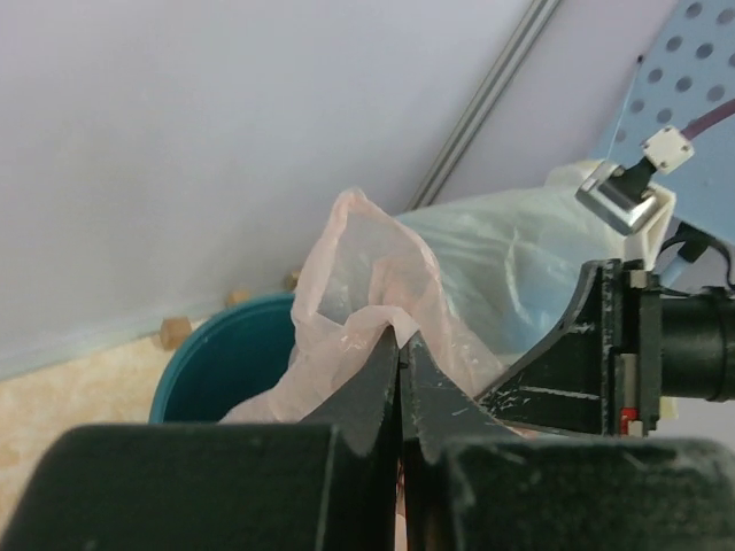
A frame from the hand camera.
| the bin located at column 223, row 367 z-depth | 40 cm |
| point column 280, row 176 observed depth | 66 cm |
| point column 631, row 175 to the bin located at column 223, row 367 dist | 32 cm |
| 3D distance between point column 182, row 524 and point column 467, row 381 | 28 cm |
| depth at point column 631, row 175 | 26 cm |
